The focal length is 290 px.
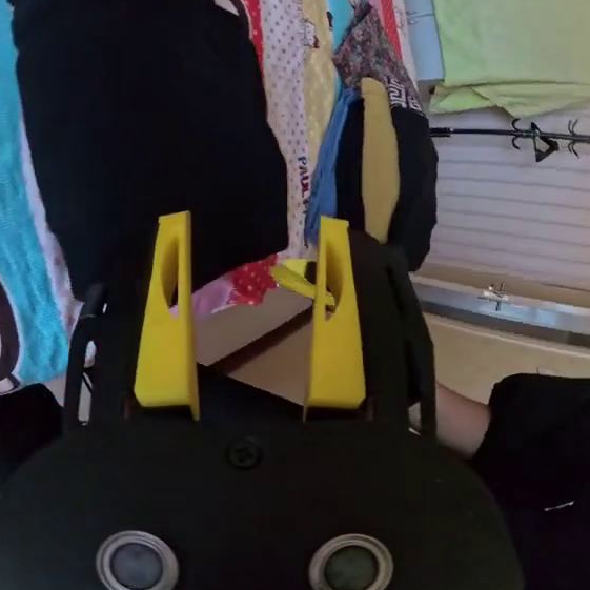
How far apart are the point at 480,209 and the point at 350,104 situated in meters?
2.015

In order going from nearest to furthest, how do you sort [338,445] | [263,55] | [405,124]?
[338,445] → [263,55] → [405,124]

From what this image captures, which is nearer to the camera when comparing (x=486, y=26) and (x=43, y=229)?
(x=43, y=229)

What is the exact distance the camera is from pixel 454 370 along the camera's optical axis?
1.385 m

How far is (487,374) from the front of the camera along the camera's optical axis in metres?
1.291

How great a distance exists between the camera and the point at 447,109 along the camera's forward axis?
171.9 centimetres

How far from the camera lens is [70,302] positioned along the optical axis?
0.812ft

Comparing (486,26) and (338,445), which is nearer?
(338,445)

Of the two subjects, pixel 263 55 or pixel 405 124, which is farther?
pixel 405 124

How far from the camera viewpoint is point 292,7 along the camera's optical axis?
37.3 centimetres

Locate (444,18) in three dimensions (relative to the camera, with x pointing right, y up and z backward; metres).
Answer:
(1.065, 1.679, -1.223)

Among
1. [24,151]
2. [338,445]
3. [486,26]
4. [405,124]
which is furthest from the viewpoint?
[486,26]

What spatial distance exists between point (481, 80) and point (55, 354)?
2286mm

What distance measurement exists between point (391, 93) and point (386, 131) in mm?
99

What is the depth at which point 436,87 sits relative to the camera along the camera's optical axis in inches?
63.64

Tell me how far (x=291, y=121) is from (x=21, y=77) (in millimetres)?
425

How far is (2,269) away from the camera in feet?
0.621

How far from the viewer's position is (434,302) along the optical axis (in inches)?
78.84

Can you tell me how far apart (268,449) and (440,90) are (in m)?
2.362

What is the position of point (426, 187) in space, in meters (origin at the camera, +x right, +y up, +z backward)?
(0.277, 0.207, -0.555)

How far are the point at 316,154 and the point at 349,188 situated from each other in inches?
3.74

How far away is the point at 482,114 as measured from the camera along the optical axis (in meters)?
1.663

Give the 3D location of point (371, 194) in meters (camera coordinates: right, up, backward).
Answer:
(0.149, 0.184, -0.530)
